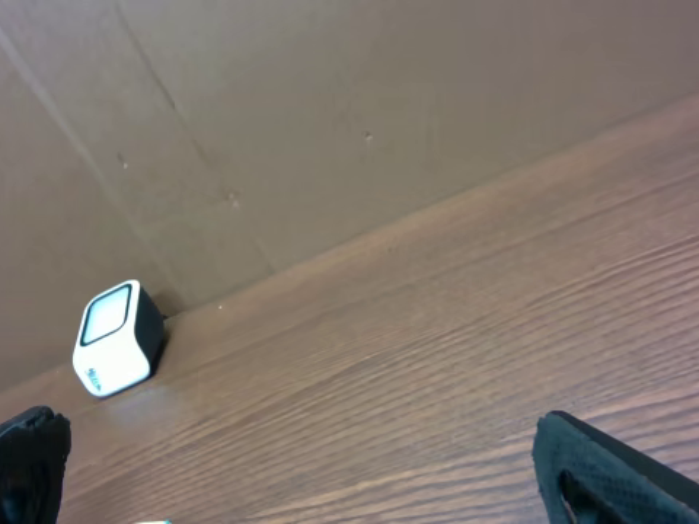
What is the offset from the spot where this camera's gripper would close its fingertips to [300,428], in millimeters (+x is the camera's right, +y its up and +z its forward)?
(-32, -99, 281)

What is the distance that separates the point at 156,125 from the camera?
22.39 inches

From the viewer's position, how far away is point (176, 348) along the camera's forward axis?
23.47 inches

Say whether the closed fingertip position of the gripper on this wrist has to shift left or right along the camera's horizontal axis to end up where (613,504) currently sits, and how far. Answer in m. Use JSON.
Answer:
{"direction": "right", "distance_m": 0.049}

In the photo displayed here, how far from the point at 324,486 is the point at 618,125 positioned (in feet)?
1.745

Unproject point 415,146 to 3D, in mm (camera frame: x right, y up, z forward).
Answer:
(80, 143, 591)

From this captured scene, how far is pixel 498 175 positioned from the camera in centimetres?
61.0

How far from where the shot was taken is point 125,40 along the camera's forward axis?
20.53 inches

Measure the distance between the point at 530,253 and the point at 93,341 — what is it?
498 millimetres

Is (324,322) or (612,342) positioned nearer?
(612,342)

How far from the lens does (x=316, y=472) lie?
33.1 centimetres

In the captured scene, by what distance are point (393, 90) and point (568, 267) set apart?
0.944 feet

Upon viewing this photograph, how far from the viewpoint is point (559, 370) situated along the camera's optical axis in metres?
0.322

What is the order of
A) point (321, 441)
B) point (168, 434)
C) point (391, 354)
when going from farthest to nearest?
point (168, 434), point (391, 354), point (321, 441)

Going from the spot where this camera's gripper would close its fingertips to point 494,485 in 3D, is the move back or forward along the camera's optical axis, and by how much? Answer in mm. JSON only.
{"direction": "forward", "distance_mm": 178}

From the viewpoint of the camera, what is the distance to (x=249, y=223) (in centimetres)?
63.2

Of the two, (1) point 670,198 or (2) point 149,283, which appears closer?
(1) point 670,198

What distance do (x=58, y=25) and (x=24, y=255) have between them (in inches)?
12.95

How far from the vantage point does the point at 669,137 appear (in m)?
0.514

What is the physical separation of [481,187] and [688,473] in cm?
41.8

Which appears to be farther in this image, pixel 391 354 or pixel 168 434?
pixel 168 434

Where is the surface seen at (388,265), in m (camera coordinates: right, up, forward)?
(0.042, -0.004, 0.541)

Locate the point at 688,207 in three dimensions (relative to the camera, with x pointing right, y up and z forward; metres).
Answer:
(0.276, 0.045, 0.408)

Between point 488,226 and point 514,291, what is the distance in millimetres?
126

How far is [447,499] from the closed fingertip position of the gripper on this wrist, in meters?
0.217

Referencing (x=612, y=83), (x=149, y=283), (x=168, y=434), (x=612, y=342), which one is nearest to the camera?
(x=612, y=342)

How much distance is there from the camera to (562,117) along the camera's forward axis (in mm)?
579
